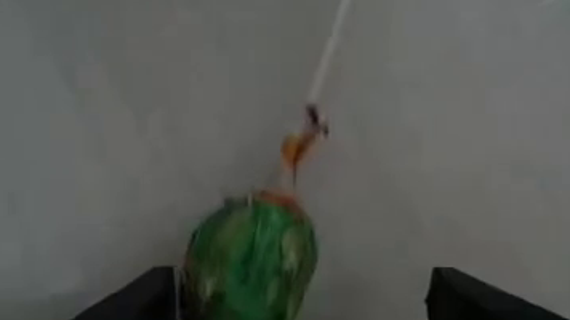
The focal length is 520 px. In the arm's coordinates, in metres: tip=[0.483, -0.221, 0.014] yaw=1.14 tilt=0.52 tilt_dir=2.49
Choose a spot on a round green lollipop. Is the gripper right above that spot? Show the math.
Round green lollipop: pixel (247, 269)
Where the gripper would land: (308, 289)
Gap right in the image ≈ -0.015 m
Gap up in the image ≈ 0.003 m
Image right, in the arm's axes = (cos(yaw), sin(yaw)) = (cos(1.14), sin(1.14)) = (0.418, 0.909)
Image up, in the arm's axes = (-sin(yaw), cos(yaw)) = (-0.909, 0.418)
Move = gap right × image right + gap up × image up = -0.015 × (0.418, 0.909) + 0.003 × (-0.909, 0.418) = (-0.009, -0.012) m
Goal = tip + move = (0.483, -0.221) + (-0.009, -0.012) = (0.474, -0.233) m
Distance to move = √((-0.009)² + (-0.012)²) = 0.015 m
Lined up (within 0.02 m)? 0.015 < 0.02, so yes
